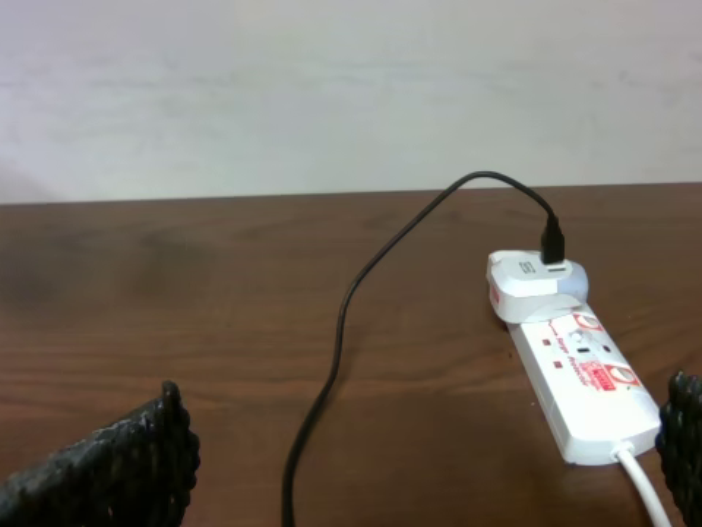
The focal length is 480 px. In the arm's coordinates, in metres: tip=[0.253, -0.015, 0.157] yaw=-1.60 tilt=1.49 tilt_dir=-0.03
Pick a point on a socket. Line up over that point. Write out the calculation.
Socket: pixel (576, 365)
Going straight down, the gripper lands: below the picture
Error right in the picture ≈ 0.103 m
Error up in the picture ≈ 0.177 m
Picture right, in the arm's axes = (cos(yaw), sin(yaw)) = (cos(-1.60), sin(-1.60)) = (-0.029, -1.000)
Picture up, in the arm's axes = (-sin(yaw), cos(yaw)) = (1.000, -0.029)
Move = error right × picture right + error up × picture up = 0.103 × (-0.029, -1.000) + 0.177 × (1.000, -0.029) = (0.174, -0.108) m
New position = tip + move = (0.253, -0.015) + (0.174, -0.108) = (0.427, -0.123) m
Length of the move = √(0.174² + (-0.108)²) = 0.205 m
Lined up already (within 0.02 m)? 0.205 ≥ 0.02, so no
